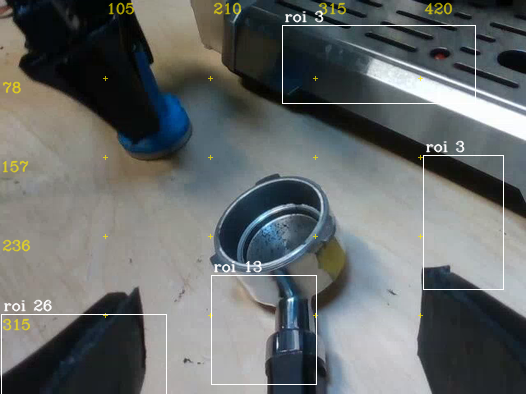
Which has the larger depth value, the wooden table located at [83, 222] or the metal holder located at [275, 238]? The wooden table
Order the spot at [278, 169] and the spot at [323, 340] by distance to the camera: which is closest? The spot at [323, 340]
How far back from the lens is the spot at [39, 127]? Approximately 39.0 centimeters
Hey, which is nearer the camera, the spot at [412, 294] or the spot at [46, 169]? The spot at [412, 294]
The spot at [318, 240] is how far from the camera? Approximately 22.2 centimeters
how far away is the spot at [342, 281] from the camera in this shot Approximately 26.1 centimeters
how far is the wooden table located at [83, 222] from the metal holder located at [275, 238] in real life Approximately 13.3 centimeters
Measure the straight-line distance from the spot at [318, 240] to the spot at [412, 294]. Approximately 6.4 centimeters
